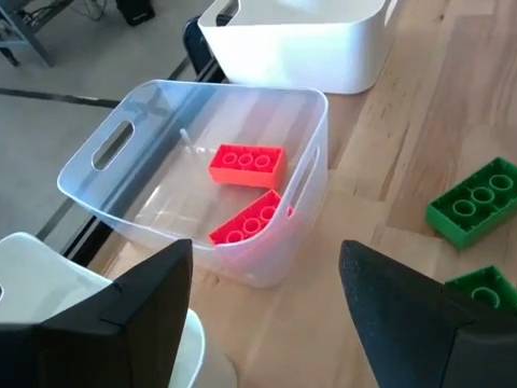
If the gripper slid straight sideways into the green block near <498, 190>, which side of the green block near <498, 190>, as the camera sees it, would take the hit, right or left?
left

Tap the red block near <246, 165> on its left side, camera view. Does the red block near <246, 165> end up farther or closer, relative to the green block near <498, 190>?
closer

